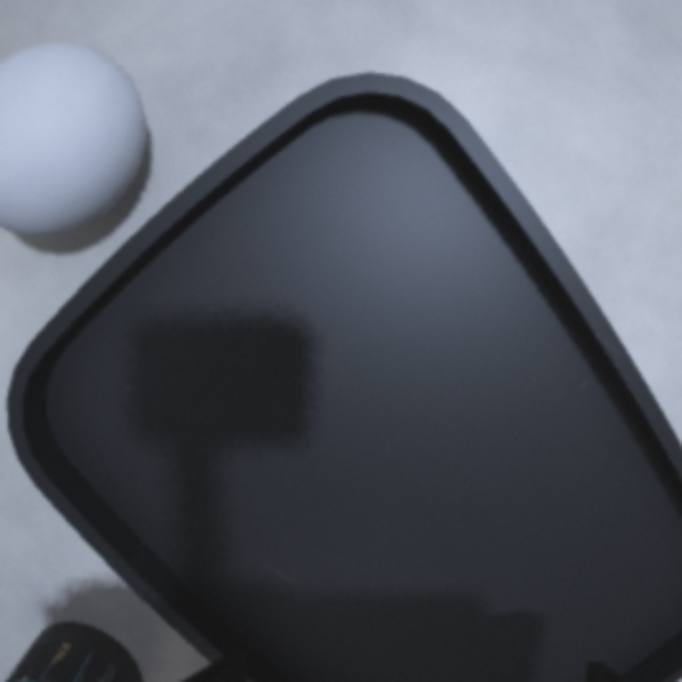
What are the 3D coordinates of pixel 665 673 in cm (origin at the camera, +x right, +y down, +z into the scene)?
(12.8, 12.9, 19.0)

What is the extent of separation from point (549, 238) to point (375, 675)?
169 millimetres

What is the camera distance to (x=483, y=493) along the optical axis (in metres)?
0.197

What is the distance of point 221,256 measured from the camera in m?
0.188

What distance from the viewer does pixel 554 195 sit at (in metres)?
0.188

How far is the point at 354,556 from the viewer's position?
200 millimetres

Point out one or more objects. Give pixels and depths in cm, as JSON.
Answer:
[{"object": "ball", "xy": [51, 140], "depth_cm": 13.6}, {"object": "tray", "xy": [380, 450], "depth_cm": 19.5}]

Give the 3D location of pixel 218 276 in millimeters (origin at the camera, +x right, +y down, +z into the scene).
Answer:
(-38, -21, 189)

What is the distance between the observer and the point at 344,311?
19.0 cm

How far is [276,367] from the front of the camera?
0.192 metres

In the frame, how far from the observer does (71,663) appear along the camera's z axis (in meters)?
0.183

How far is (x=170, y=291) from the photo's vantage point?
190 millimetres
